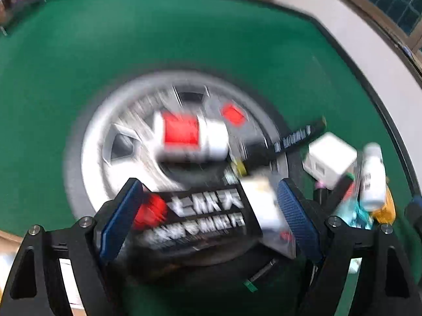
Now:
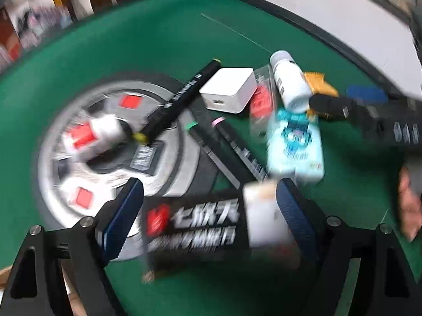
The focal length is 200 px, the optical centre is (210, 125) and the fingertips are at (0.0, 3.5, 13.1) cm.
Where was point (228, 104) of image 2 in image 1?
[327, 176]
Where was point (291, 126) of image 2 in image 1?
[357, 219]
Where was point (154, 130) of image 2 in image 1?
[253, 164]
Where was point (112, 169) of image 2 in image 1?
[189, 182]
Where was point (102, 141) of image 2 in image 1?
[202, 151]
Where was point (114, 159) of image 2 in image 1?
[193, 172]
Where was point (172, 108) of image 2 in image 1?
[278, 151]
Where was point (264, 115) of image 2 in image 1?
[343, 199]
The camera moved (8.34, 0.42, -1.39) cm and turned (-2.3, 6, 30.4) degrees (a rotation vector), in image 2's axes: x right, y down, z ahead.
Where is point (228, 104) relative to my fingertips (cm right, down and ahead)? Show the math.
In image 1: (327, 176)
Lens distortion: too large to triangulate
Estimated depth ≈ 19.1 cm
Right of the camera = (x - centre x) * depth / focal length = (228 - 210) * 19.1 / 200 = 1.7 cm
Down from the camera = (y - centre y) * depth / focal length = (104 - 125) * 19.1 / 200 = -2.0 cm
Offset = (right, down, depth) - fingertips = (1.7, -2.0, 19.1) - (0.0, 3.5, 13.1) = (1.7, -5.5, 6.0) cm
Between the fingers? no
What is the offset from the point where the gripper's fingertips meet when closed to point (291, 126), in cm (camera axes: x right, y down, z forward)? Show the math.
In image 1: (357, 219)
Lens distortion: too large to triangulate
Estimated depth ≈ 17.3 cm
Right of the camera ≈ 7.5 cm
Down from the camera ≈ 0.1 cm
Offset = (right, down, depth) - fingertips = (7.5, 0.1, 17.3) - (0.0, 3.5, 13.1) = (7.5, -3.4, 4.2) cm
Between the fingers? no
